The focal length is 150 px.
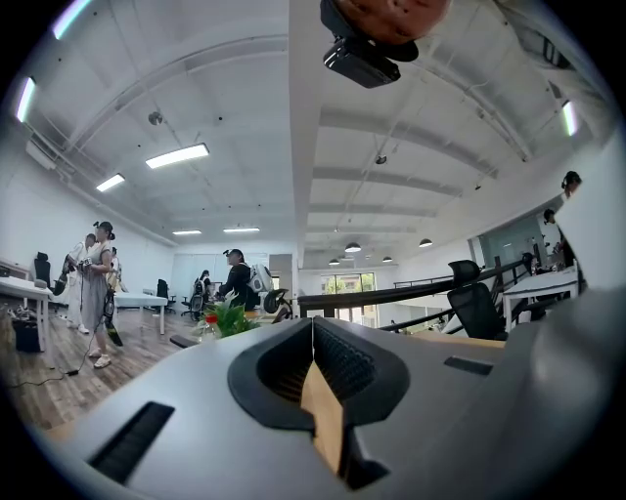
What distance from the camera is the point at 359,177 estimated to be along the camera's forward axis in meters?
3.618

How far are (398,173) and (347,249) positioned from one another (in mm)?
2736

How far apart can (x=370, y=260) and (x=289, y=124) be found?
6.455 metres

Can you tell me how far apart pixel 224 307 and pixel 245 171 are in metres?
3.736

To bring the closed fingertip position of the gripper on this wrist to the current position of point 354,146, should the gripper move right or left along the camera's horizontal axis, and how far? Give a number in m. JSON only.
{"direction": "right", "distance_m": 0.890}

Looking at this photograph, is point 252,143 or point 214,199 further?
point 214,199

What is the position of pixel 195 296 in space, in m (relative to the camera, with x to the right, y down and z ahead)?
(-3.846, 1.602, 3.965)

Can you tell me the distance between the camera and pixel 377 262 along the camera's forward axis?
694.5cm

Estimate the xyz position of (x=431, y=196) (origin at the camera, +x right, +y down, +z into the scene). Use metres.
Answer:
(4.195, -1.800, 4.243)

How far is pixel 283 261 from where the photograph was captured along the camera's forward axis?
5991 mm

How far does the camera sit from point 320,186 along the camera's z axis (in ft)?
13.096

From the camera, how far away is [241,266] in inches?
76.86

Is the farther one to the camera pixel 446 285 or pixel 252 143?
pixel 252 143

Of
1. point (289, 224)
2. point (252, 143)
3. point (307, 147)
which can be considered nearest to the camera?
point (307, 147)

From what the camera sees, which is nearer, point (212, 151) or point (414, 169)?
point (212, 151)

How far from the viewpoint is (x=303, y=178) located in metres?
1.482

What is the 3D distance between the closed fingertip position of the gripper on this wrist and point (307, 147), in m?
1.341

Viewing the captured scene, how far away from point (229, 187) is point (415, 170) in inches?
202.36

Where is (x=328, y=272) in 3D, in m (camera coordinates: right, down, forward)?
(0.712, 1.180, 6.771)

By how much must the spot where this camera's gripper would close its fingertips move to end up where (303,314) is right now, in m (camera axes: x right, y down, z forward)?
(-0.061, 0.341, 0.708)

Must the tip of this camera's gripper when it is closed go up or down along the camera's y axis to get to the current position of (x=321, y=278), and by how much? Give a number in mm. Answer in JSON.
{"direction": "down", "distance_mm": 1394}

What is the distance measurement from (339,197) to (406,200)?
243.4 centimetres

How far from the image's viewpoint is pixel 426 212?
527.4 cm

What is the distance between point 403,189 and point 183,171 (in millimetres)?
6242

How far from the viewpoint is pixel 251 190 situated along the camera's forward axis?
4.004m

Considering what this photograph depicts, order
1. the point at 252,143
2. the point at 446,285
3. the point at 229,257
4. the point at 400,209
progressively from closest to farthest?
the point at 446,285, the point at 229,257, the point at 252,143, the point at 400,209

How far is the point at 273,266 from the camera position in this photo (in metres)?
5.888
